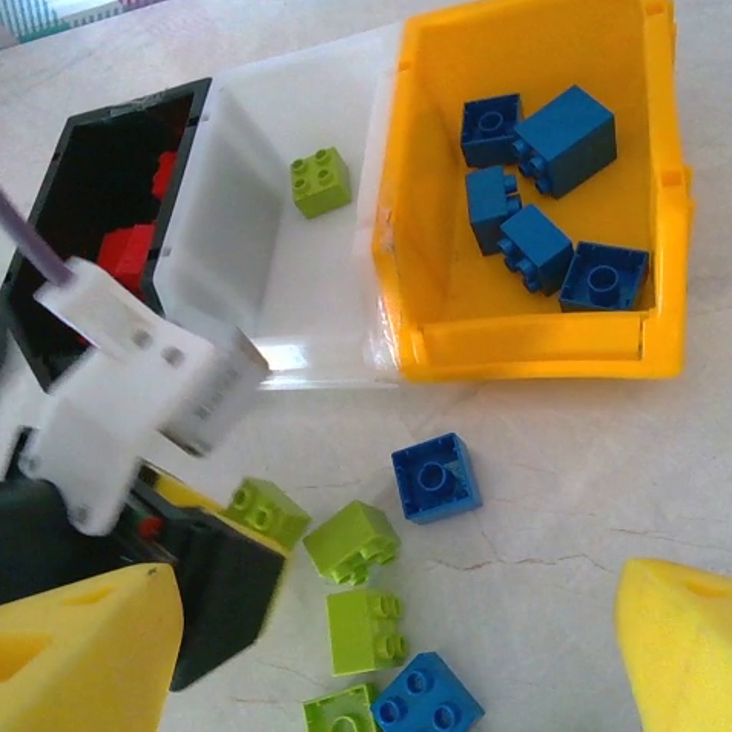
### Does moving the blue square brick at (605, 275) leftward, as the camera sees it, eat into the gap between it and the lime green brick at (356, 539)?
Yes

### If a loop walks image rows from top to bottom, which of the blue square brick at (605, 275) or the lime green brick at (356, 539) does it hit first?
The blue square brick

### With left and right reversed by mistake, which of the blue square brick at (605, 275) or the lime green brick at (356, 539) would be picked as 'the one on the left'?
The blue square brick

